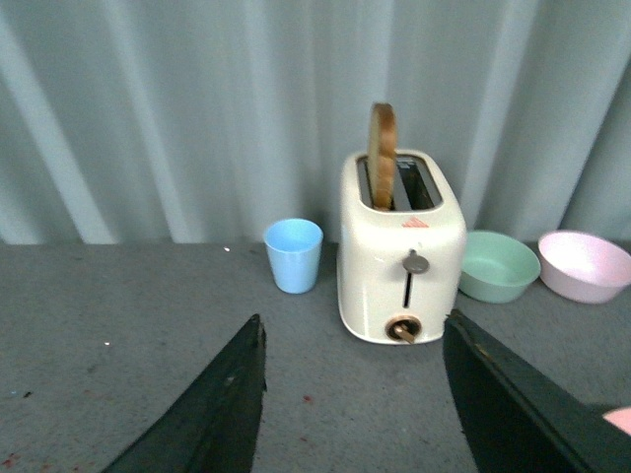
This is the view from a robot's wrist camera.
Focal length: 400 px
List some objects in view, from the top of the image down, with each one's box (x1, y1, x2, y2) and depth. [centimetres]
bread slice: [368, 103, 397, 211], 42.4 cm
white toaster: [337, 150, 466, 344], 39.7 cm
blue cup: [264, 219, 323, 294], 58.0 cm
pink plastic object: [538, 231, 631, 304], 58.6 cm
green bowl: [458, 231, 540, 304], 59.6 cm

